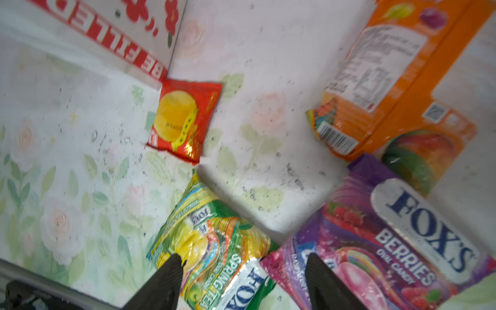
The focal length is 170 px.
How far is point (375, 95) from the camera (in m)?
0.143
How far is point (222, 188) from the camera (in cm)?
22.2
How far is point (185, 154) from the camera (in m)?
0.216
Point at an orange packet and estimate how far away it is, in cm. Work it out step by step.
Pixel: (188, 99)
Edges: (171, 153), (193, 82)
Size in the image = √((193 - 171)² + (153 - 82)²) = 74 px
Real size ≈ 9.2 cm
Depth = focal length · real size / size in the image = 170 · 9.2 / 74 = 21.1 cm
